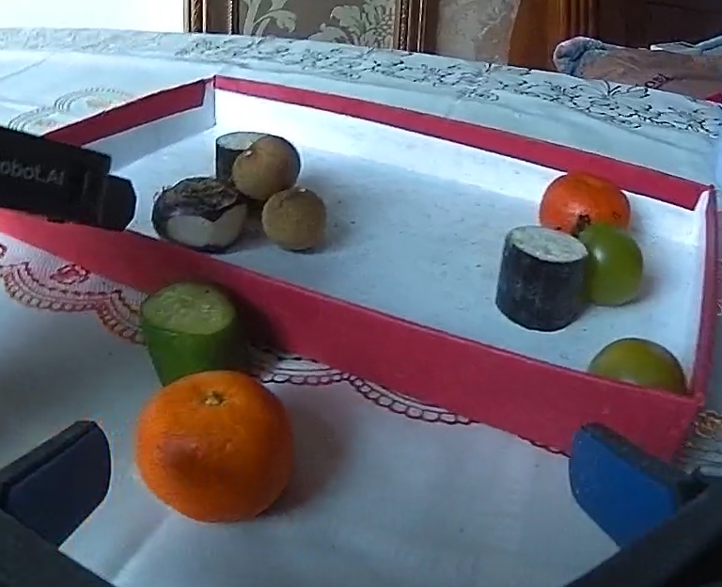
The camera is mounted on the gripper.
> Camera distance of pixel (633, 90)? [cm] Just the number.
63.9
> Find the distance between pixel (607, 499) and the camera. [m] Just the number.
0.111
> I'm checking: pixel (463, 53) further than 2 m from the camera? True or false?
False
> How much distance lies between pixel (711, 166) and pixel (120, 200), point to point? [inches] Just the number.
17.0
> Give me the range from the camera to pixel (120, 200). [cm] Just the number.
18.5
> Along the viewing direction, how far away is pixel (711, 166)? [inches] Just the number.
18.2
